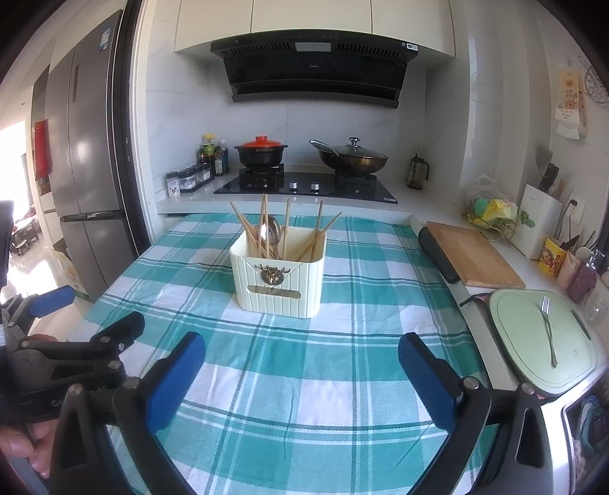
The Euclidean distance from the metal spoon at (271, 232) to the range hood at (312, 69) measures 94.8 cm.
The distance between the lens and pixel (160, 279) is 50.6 cm.
Comparing the range hood at (312, 69) with the metal spoon at (271, 232), the object at greater depth is the range hood.
Of pixel (380, 173) and pixel (382, 160), the camera is farther from pixel (380, 173).
The range from the camera to pixel (208, 117) is 112.3 cm.
In this photo, of pixel (339, 167) and pixel (295, 137), the more distant one is pixel (295, 137).
